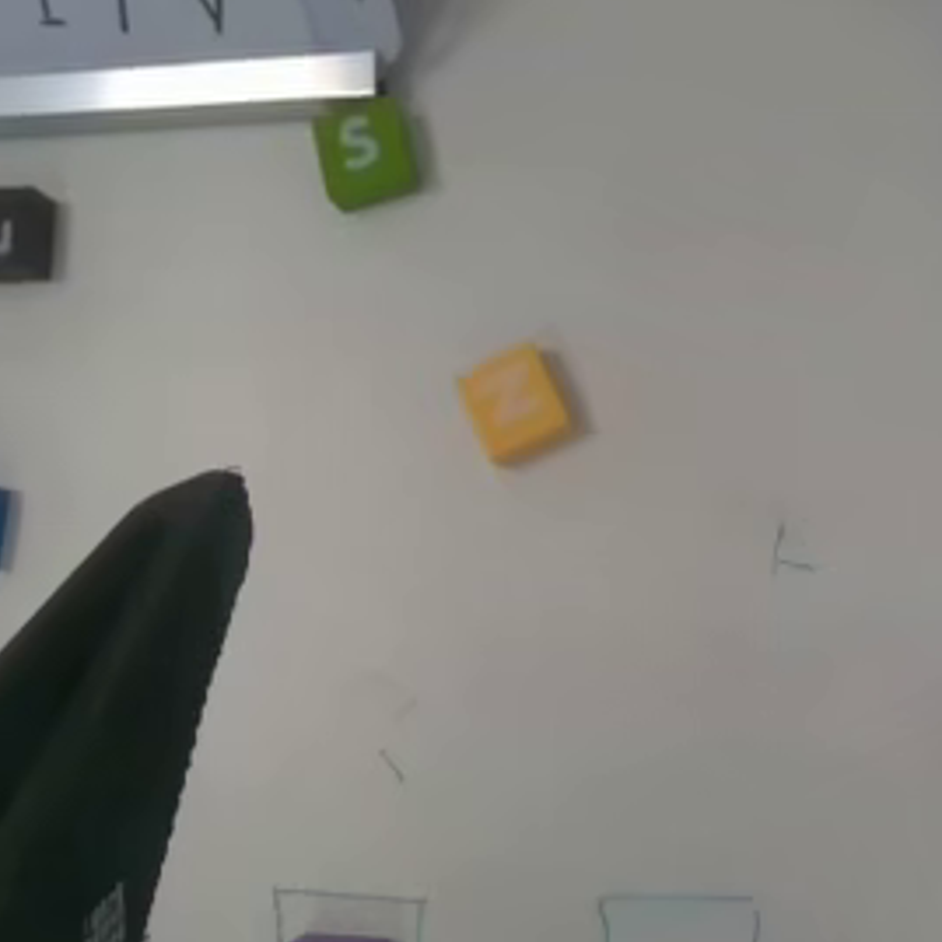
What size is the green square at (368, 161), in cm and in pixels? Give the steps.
Actual size ≈ 3.2 cm
Endpoints: (356, 107), (377, 202)
Size in pixels = sqrt((377 - 356)^2 + (202 - 107)^2) = 97 px
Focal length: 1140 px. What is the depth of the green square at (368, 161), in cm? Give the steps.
Depth = focal length * actual size / size in pixels = 1140 * 3.2 / 97 = 37.6 cm
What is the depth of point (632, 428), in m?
0.376
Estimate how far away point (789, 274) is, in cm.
37.1
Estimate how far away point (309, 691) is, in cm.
38.6
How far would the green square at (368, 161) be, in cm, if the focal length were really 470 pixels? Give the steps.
Depth = focal length * actual size / size in pixels = 470 * 3.2 / 97 = 15.5 cm
